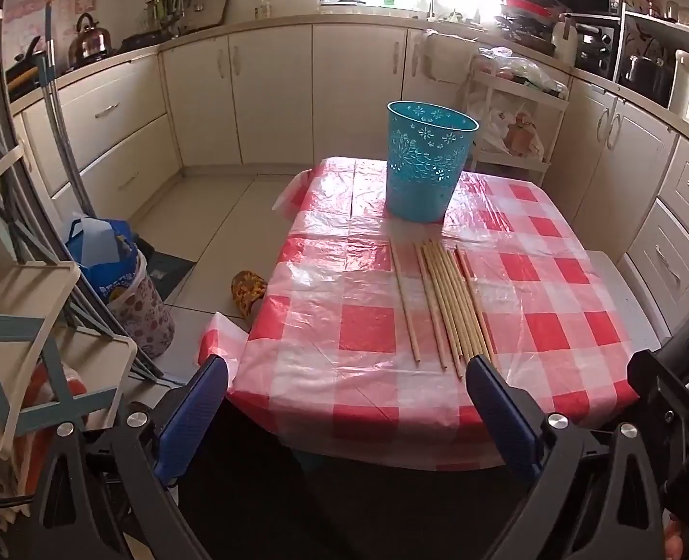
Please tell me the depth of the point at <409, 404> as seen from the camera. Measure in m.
0.243 m

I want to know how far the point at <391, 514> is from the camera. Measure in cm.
44.2 cm

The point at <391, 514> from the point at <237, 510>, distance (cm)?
37.1 cm

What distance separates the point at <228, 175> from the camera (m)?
1.391 m

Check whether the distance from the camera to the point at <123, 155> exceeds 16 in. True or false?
true

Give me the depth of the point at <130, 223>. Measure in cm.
102.7 cm

